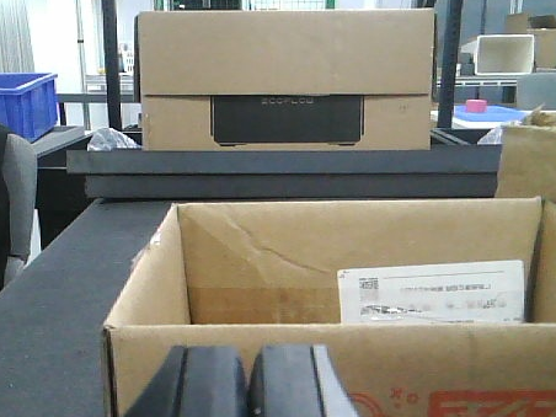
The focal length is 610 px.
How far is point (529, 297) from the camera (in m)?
0.343
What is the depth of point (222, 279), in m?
0.357
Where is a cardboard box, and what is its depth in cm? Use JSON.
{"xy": [282, 79], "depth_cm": 96.8}
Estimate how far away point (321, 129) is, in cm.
99.5
